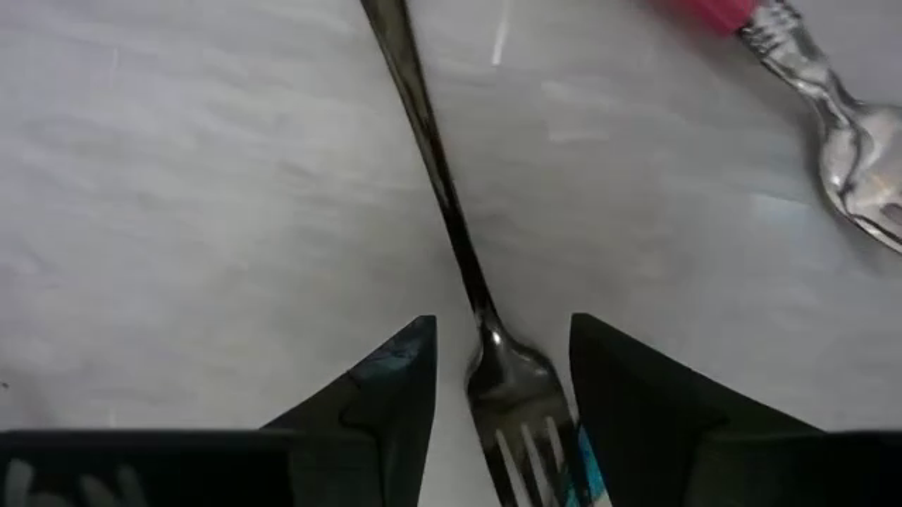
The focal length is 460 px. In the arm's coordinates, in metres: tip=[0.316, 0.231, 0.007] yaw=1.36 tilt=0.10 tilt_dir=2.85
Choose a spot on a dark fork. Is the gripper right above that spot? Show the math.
Dark fork: at (515, 393)
Spot straight below the gripper: (494, 326)
Offset right in the picture ≈ 0.005 m
Offset up in the picture ≈ -0.018 m
Picture right, in the arm's axes = (cos(yaw), sin(yaw)) = (cos(1.36), sin(1.36)) = (0.209, 0.978)
Picture up, in the arm's axes = (-sin(yaw), cos(yaw)) = (-0.978, 0.209)
Move = offset right × picture right + offset up × picture up = 0.005 × (0.209, 0.978) + (-0.018) × (-0.978, 0.209) = (0.019, 0.001) m
New position = tip + move = (0.316, 0.231) + (0.019, 0.001) = (0.335, 0.232) m
Distance to move = √(0.019² + 0.001²) = 0.019 m
Lined up (within 0.02 m)? 0.019 < 0.02, so yes
